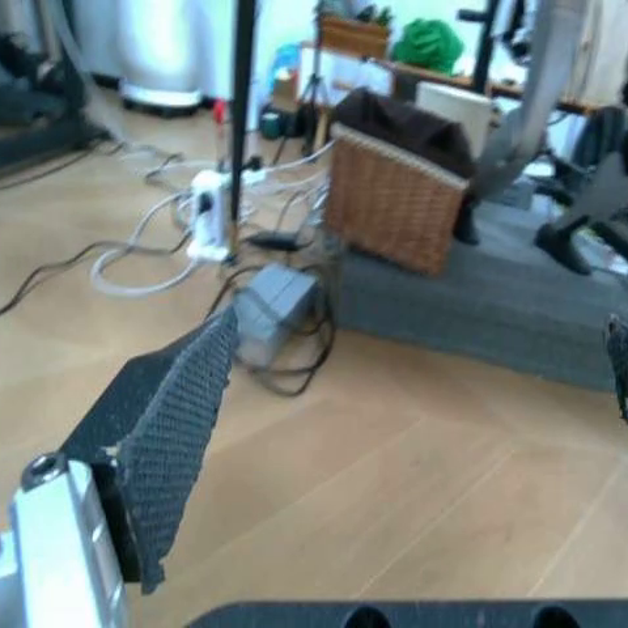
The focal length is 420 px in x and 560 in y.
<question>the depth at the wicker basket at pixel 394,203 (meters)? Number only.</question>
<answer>0.924</answer>
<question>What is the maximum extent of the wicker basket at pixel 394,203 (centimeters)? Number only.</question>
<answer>27.9</answer>
